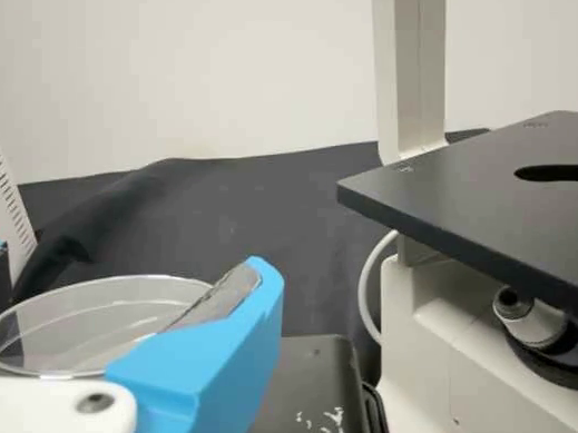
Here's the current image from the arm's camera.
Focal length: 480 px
(1) Find the depth of the spot at pixel x=268, y=208.
Solution: 71.0 centimeters
(2) Find the distance between the spot at pixel x=555, y=387 and the spot at pixel x=414, y=150.
Solution: 15.6 centimeters
(3) Check the photo: how much farther is the spot at pixel x=69, y=130 than the spot at pixel x=413, y=430?
Solution: 68.2 centimeters
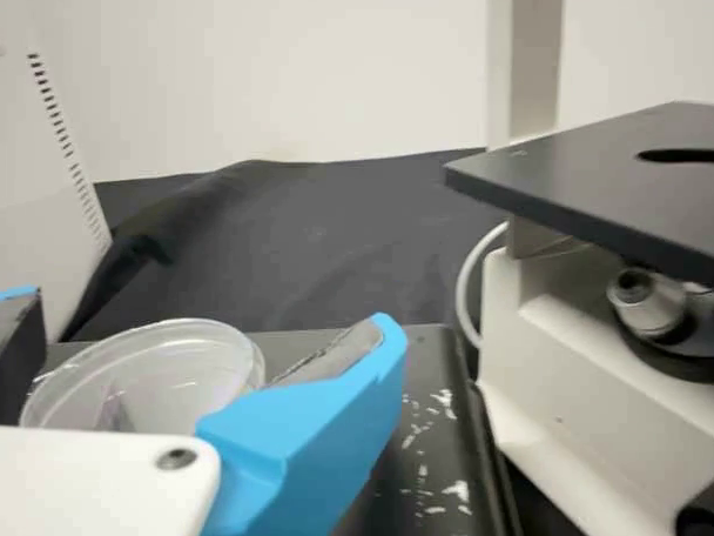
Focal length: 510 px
(4) Find the depth of the spot at pixel x=634, y=382.
Solution: 22.5 centimeters
(5) Find the distance between the spot at pixel x=560, y=437 and the spot at pixel x=553, y=253.
Solution: 10.1 centimeters
(6) Check the photo: how much farther is the spot at pixel x=74, y=193 than the spot at pixel x=570, y=447?
Solution: 26.4 centimeters
